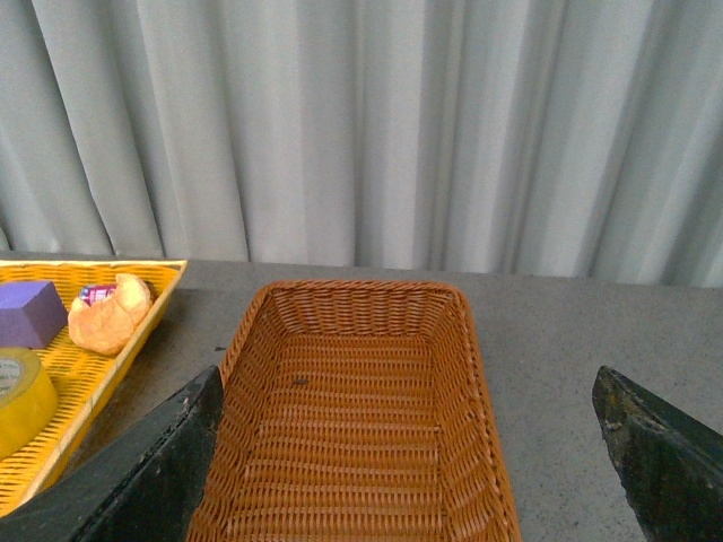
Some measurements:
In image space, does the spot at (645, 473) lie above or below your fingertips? below
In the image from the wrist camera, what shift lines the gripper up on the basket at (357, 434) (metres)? left by 0.013, then down by 0.264
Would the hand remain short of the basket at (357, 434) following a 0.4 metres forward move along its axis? no
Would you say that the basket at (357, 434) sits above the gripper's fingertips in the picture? no
